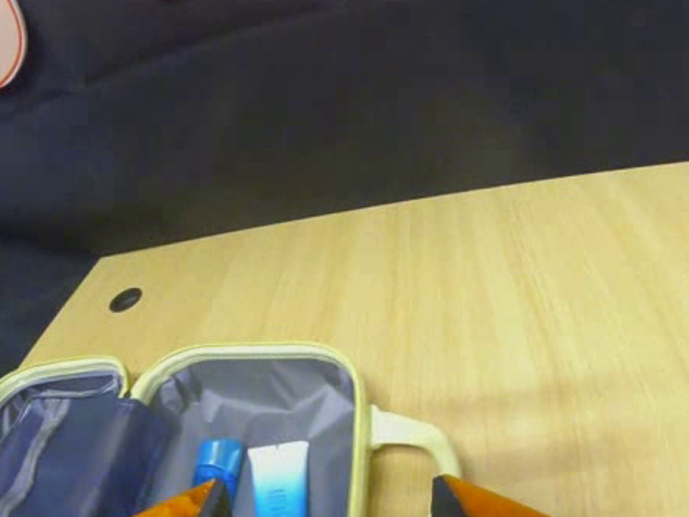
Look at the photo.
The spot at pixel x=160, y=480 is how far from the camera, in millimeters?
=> Relative to the camera, the spot at pixel x=160, y=480 sits at a depth of 346 mm.
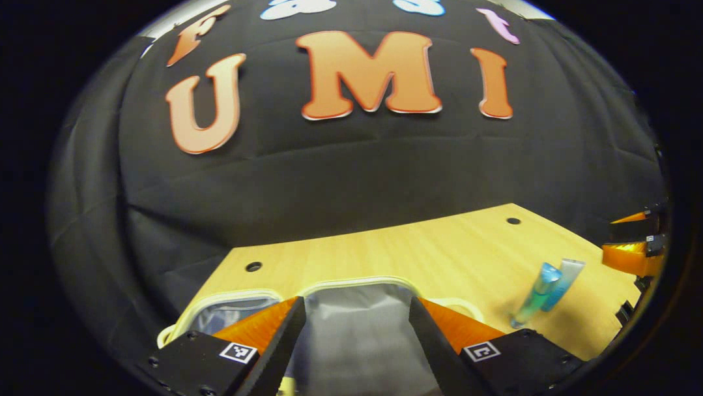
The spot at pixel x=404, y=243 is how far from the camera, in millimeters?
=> Relative to the camera, the spot at pixel x=404, y=243 sits at a depth of 568 mm.
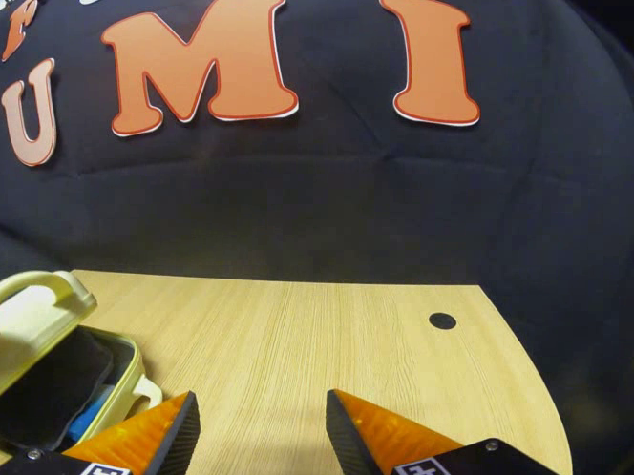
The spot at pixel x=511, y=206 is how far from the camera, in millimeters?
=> Relative to the camera, the spot at pixel x=511, y=206 sits at a depth of 506 mm.
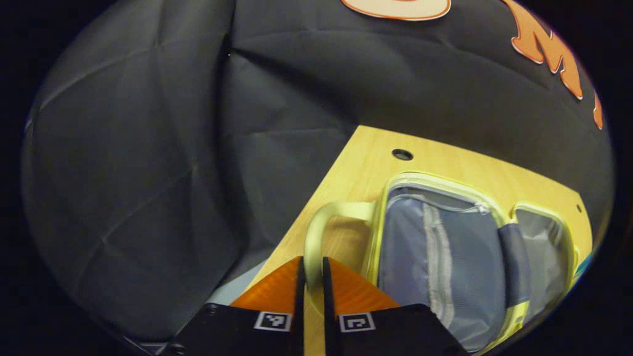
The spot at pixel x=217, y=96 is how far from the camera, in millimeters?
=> Relative to the camera, the spot at pixel x=217, y=96 sits at a depth of 505 mm.
